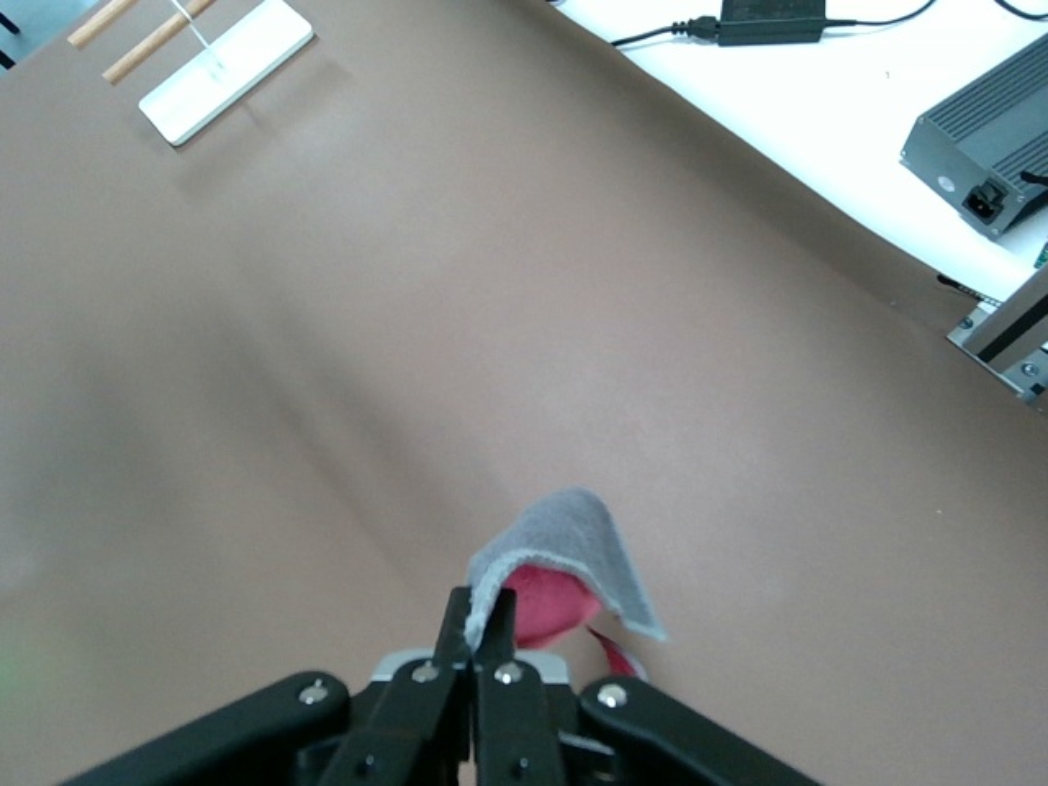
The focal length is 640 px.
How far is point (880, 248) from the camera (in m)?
0.584
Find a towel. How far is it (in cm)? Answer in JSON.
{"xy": [565, 559], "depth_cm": 23.0}
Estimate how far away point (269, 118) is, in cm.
80.4
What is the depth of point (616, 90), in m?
0.709
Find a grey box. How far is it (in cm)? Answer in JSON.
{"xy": [989, 123], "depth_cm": 54.6}
